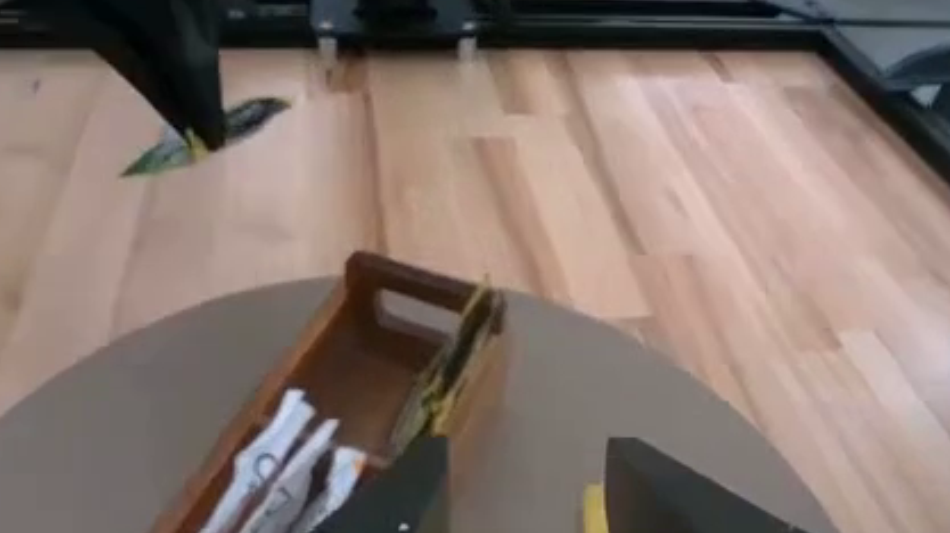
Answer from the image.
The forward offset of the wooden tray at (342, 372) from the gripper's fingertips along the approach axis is 0.19 metres.
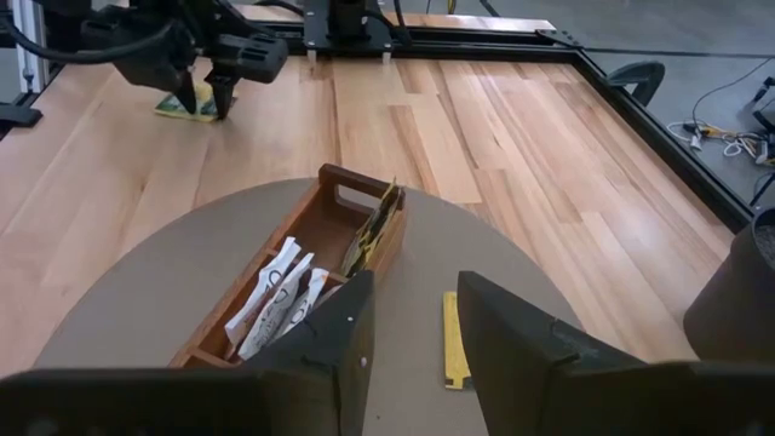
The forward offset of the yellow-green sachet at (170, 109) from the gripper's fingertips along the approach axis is 0.36 metres.
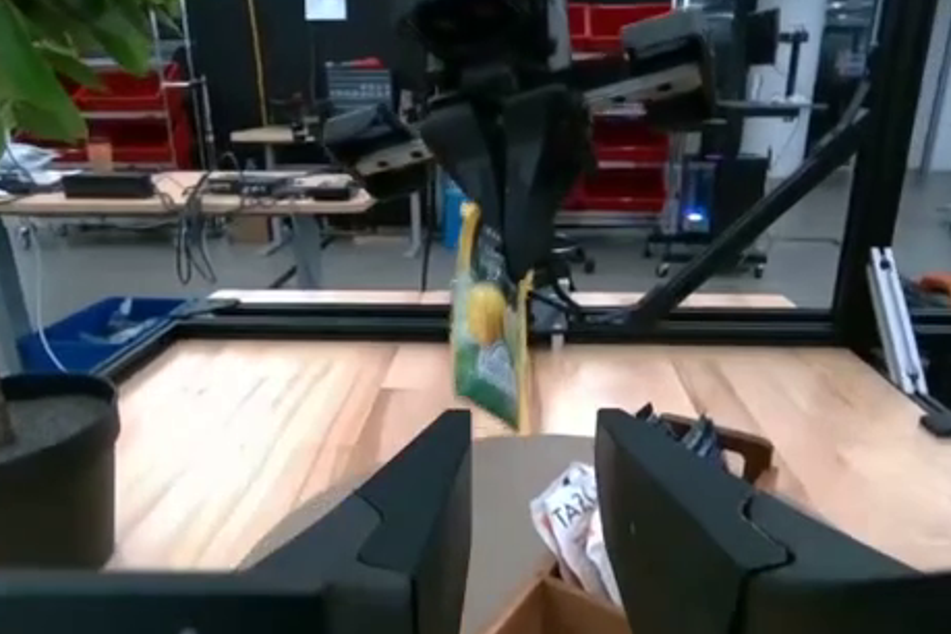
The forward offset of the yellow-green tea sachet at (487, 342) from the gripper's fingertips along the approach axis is 0.14 metres.
